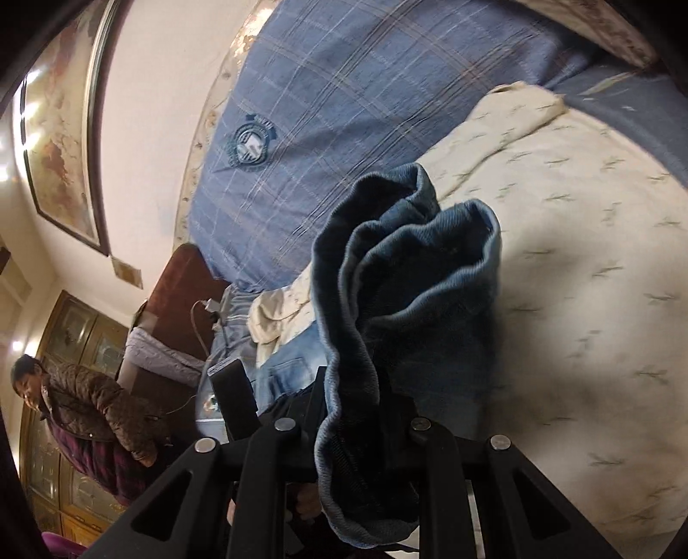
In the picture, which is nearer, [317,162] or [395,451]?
[395,451]

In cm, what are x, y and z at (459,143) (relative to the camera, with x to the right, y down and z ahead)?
(14.9, -21.5, 28.7)

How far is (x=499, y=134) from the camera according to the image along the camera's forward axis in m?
0.218

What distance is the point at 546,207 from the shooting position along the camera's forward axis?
0.162 meters

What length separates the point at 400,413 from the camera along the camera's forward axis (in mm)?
83

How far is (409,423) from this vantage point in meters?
0.077

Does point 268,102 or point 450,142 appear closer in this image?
point 450,142

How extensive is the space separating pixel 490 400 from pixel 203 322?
3.161 ft

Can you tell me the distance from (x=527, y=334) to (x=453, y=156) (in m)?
0.258

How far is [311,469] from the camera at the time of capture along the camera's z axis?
2.45 inches

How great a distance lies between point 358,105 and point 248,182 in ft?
1.097

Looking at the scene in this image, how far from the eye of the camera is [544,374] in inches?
5.10

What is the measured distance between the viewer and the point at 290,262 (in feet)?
2.248

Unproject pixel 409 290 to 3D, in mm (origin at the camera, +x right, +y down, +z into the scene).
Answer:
(25, -5, 108)

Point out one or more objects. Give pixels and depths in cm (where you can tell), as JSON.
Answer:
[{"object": "sheet", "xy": [581, 258]}, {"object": "brown jacket", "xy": [86, 404]}, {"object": "crest badge", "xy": [252, 140], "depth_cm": 48.0}, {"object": "wooden cabinet", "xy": [73, 327]}, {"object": "jeans", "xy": [409, 275], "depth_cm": 10.7}]

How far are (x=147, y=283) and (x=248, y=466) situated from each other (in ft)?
6.913

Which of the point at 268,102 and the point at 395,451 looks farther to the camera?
the point at 268,102

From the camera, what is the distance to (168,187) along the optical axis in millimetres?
886
